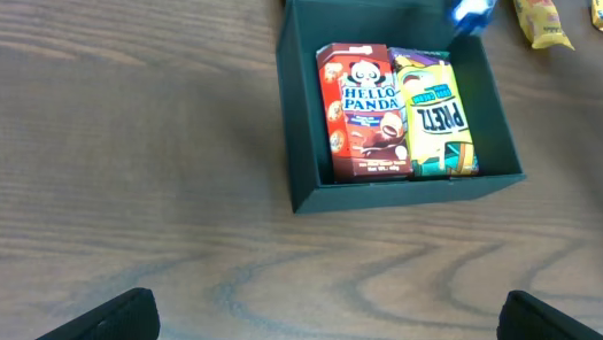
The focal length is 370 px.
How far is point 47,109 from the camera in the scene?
340 mm

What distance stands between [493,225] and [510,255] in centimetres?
3.6

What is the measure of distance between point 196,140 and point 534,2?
48.8 cm

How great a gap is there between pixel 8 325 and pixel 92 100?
0.627 ft

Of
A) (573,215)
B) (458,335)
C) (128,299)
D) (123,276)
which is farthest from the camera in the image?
(573,215)

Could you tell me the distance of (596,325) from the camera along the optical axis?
37.3cm

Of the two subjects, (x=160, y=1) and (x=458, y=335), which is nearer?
(x=458, y=335)

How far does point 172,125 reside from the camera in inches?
14.09

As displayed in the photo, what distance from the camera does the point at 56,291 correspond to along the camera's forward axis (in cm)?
29.4

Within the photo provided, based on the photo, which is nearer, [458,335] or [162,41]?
[458,335]

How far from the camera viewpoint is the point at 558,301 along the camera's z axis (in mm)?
374

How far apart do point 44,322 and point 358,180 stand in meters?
0.27

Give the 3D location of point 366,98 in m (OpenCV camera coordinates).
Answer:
(0.063, -0.068, 0.354)

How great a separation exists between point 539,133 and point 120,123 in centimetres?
47.3

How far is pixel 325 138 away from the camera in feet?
1.25

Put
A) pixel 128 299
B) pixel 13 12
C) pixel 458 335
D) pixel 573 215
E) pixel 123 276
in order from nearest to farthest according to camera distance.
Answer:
pixel 128 299, pixel 123 276, pixel 458 335, pixel 13 12, pixel 573 215

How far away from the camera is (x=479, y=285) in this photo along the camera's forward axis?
14.28 inches

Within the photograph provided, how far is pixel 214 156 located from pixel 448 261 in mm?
253

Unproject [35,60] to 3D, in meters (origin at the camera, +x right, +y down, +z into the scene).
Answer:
(-0.241, -0.099, 0.354)

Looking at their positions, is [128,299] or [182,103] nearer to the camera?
[128,299]

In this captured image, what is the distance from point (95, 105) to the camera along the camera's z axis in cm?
35.0

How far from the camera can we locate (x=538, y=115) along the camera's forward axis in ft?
1.50

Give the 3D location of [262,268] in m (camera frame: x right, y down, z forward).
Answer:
(-0.034, 0.086, 0.329)
